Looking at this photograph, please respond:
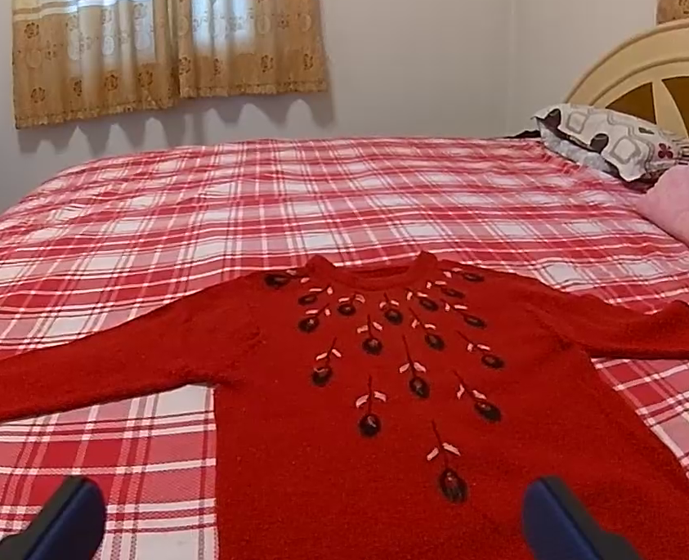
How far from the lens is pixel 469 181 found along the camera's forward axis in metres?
1.072

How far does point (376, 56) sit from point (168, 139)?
1054 millimetres

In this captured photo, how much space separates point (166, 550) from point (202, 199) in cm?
75.5

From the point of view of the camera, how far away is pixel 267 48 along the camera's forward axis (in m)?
2.073

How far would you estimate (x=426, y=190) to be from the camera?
3.263 feet

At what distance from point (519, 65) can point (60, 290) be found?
2314 mm

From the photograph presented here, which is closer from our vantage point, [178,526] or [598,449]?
[178,526]

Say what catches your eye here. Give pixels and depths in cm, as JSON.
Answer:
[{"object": "red sweater", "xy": [391, 457], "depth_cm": 34.7}]

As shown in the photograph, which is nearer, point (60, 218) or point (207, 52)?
point (60, 218)

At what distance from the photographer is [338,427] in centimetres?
37.7

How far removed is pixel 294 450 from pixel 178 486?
0.091 m

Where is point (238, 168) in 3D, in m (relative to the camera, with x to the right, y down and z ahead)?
(-0.253, -0.275, 1.175)

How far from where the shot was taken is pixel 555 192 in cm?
102.0

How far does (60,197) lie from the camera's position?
1037 mm

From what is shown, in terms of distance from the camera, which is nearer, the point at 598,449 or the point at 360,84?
the point at 598,449

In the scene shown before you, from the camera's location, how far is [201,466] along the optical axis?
0.343 m

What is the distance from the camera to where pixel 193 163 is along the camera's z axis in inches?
49.02

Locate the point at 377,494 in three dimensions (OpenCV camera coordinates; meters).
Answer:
(0.024, 0.144, 0.316)
